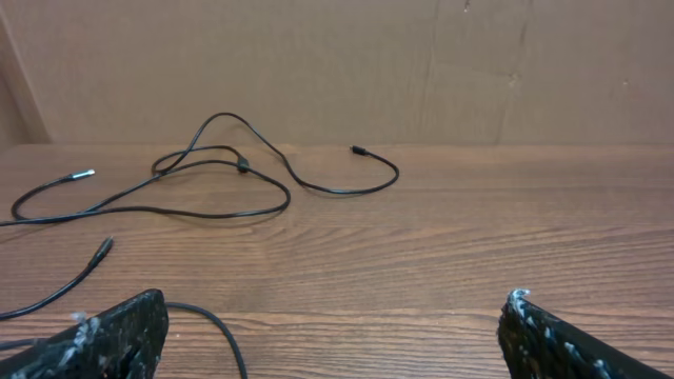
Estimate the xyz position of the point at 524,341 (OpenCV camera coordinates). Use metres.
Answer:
(0.046, 0.037, 0.084)

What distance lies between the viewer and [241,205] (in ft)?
1.459

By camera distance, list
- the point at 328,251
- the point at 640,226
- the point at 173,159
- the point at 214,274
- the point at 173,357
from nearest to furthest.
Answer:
the point at 173,357 → the point at 214,274 → the point at 328,251 → the point at 640,226 → the point at 173,159

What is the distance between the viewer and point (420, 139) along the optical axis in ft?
2.045

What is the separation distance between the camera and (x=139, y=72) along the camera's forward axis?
55.9 centimetres

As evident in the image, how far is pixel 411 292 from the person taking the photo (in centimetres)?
31.9

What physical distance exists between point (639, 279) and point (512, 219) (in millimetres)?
130

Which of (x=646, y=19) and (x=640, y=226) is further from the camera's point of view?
(x=646, y=19)

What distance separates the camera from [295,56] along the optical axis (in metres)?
0.552

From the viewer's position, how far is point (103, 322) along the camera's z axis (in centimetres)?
7.1

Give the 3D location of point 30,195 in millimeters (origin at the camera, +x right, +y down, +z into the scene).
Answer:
(-420, 7, 462)

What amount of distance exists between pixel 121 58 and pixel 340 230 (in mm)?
464

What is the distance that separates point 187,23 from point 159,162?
0.222 metres

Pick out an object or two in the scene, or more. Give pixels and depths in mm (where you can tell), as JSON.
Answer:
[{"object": "cord", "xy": [216, 321]}, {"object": "brown cardboard wall", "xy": [422, 63], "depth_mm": 562}]

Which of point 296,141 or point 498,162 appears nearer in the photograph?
point 498,162

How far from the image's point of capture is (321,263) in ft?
1.151

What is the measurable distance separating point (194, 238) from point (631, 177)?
63.0 cm

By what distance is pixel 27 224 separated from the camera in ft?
1.333
